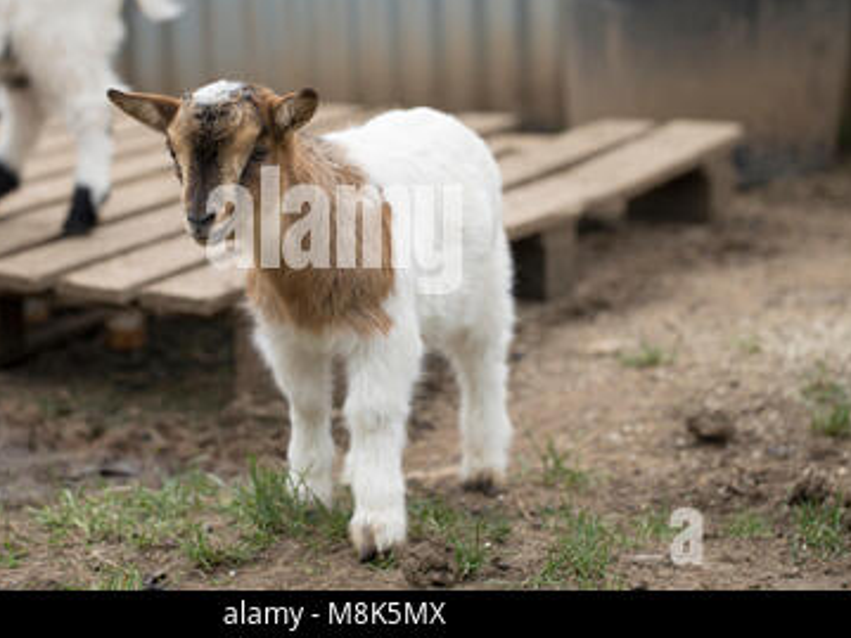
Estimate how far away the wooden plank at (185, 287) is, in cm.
487.1
